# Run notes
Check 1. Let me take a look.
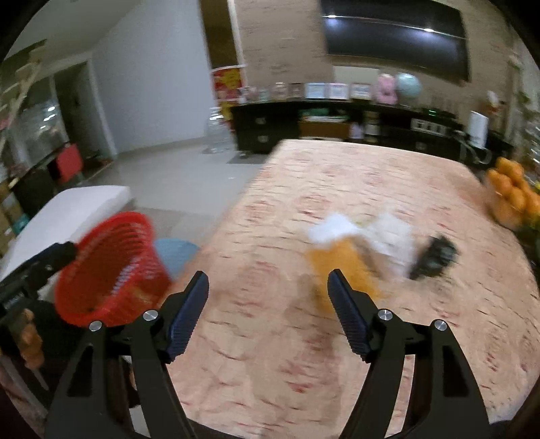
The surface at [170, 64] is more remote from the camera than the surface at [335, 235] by 138.2 cm.
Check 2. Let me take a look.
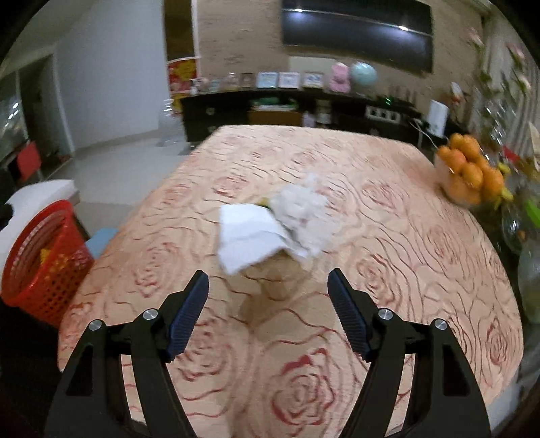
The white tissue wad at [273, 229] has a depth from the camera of 19.4 cm.
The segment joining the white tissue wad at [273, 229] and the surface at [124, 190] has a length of 137.3 cm.
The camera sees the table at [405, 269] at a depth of 20.5 cm.
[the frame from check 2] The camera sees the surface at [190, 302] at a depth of 8.6 cm.
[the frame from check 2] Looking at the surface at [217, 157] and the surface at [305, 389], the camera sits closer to the surface at [305, 389].
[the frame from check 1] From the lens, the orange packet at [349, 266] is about 18.3 cm away.
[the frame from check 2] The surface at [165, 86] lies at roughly 151.5 cm from the camera.
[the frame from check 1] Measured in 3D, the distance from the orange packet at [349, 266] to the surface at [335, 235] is 3.3 cm.
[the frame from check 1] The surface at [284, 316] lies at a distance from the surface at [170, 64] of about 249.0 cm.
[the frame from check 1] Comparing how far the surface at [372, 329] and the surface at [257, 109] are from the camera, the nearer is the surface at [372, 329].
